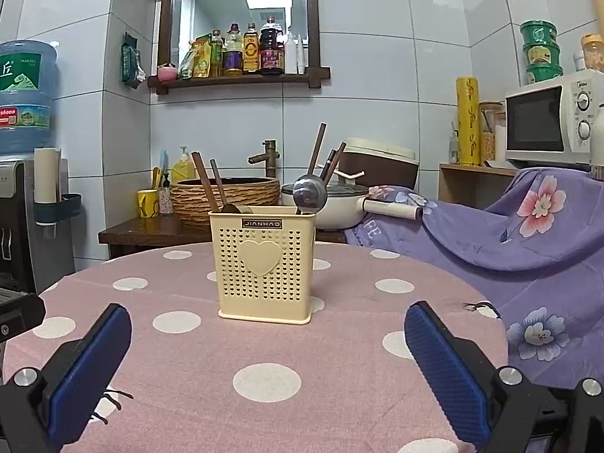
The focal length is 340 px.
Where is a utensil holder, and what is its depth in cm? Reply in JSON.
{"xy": [262, 248], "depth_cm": 44.2}
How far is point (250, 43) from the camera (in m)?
1.273
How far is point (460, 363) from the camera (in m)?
0.074
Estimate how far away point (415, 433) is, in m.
0.222
